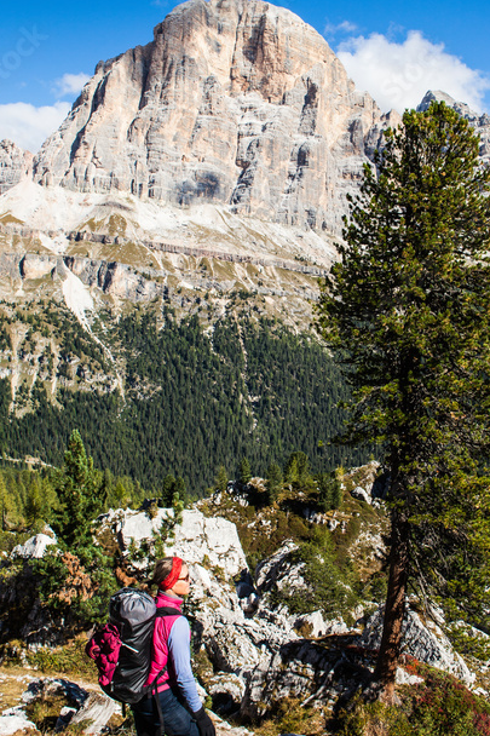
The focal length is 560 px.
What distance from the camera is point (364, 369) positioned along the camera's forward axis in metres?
15.4

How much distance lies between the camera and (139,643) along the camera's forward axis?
7657 mm

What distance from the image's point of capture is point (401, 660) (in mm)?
17305

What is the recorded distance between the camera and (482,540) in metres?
13.5

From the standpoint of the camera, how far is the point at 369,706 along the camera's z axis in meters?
15.5

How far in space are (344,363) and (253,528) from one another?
56.0 meters

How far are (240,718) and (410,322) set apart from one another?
14750mm

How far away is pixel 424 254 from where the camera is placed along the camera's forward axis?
1425 centimetres

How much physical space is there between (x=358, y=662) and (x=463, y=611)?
507 cm

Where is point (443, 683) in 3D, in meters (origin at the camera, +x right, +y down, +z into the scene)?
(5.72, 8.89, 16.69)

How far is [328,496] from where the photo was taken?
66.9 m

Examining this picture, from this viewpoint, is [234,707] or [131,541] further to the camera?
[131,541]

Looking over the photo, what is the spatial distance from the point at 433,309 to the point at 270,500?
2374 inches

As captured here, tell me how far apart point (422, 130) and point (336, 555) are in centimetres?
5205

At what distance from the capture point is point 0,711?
1923cm

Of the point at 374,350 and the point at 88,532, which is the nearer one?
the point at 374,350

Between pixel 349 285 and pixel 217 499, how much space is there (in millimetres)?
65179

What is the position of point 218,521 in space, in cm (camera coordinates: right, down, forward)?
(-189, 1159, 4530)

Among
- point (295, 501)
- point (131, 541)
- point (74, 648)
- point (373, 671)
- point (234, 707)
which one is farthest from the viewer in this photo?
point (295, 501)

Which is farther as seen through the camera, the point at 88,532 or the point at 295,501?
the point at 295,501

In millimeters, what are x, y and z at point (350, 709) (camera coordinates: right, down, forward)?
(2923, 9153, 16144)

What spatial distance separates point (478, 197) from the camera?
1390 centimetres

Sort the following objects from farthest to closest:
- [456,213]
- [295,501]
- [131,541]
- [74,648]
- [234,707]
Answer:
[295,501] > [131,541] > [74,648] > [234,707] > [456,213]
